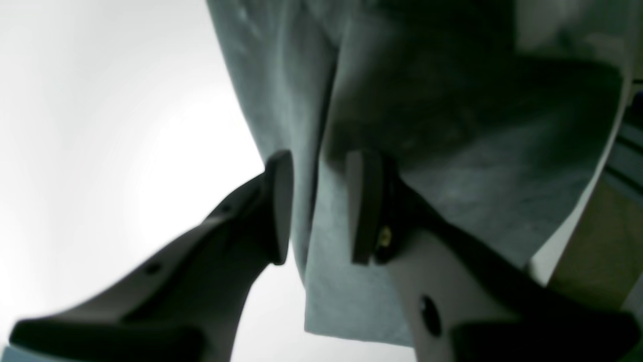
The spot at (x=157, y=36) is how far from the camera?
13.9 centimeters
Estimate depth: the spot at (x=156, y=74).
14.7 centimeters
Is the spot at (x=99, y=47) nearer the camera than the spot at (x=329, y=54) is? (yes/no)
no
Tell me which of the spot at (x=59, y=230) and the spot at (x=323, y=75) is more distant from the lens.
the spot at (x=59, y=230)
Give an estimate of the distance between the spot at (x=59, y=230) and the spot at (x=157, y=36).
17.5 centimeters
